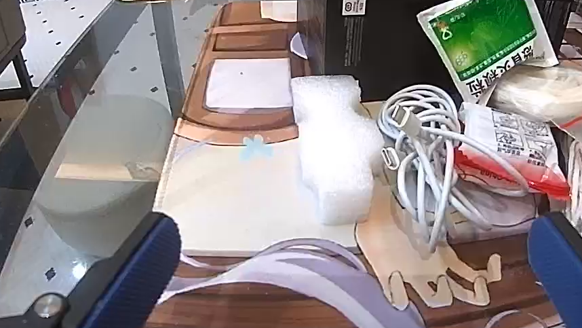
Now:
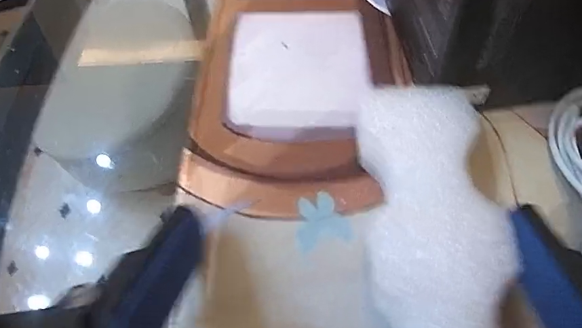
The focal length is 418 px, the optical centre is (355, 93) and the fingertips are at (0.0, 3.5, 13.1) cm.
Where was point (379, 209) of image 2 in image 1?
[290, 140]
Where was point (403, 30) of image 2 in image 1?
[312, 63]
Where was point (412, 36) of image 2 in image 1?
[314, 62]
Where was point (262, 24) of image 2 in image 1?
[227, 64]
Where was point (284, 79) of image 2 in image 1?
[240, 88]
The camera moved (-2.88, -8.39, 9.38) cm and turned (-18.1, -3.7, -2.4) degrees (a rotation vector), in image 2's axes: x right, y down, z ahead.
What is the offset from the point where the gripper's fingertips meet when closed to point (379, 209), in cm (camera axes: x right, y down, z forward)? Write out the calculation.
In image 1: (290, 140)
Lens distortion: small
With the camera's turn undone = (290, 140) rotated by (18.1, 3.7, 2.4) degrees = (318, 4)
Parallax in y = 4 - 209 = -205 px
Pixels from centre = 4 - 93 = -89 px
Depth = (focal length × move down - pixels from centre × move ahead) / parallax = (418 × (-8.39) - (-89) × 9.38) / (-205) = (-3507.02 - (-834.82)) / (-205) = -2672.2 / (-205) = 13.0 cm
Right of the camera = (x - centre x) × depth / focal length = (379 - 355) × 13.0 / 418 = 0.7 cm
Down from the camera = (y - centre y) × depth / focal length = (209 - 93) × 13.0 / 418 = 3.6 cm
From the fingertips = (right, down, depth) - fingertips = (0.7, 3.6, 13.0) - (0.0, 3.5, 13.1) = (0.7, 0.1, -0.1) cm
Between the fingers? yes
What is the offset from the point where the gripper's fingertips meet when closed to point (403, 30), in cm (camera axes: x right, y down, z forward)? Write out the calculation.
In image 1: (312, 63)
Lens distortion: small
With the camera's turn undone = (312, 63) rotated by (18.1, 3.7, 2.4) degrees = (341, -79)
Parallax in y = -79 - 30 = -109 px
Pixels from centre = -79 - 93 = -172 px
Depth = (focal length × move down - pixels from centre × move ahead) / parallax = (418 × (-8.39) - (-172) × 9.38) / (-109) = (-3507.02 - (-1613.36)) / (-109) = -1893.66 / (-109) = 17.4 cm
Right of the camera = (x - centre x) × depth / focal length = (403 - 355) × 17.4 / 418 = 2.0 cm
Down from the camera = (y - centre y) × depth / focal length = (30 - 93) × 17.4 / 418 = -2.6 cm
From the fingertips = (right, down, depth) - fingertips = (2.0, -2.6, 17.4) - (0.0, 3.5, 13.1) = (2.0, -6.1, 4.3) cm
Between the fingers? no
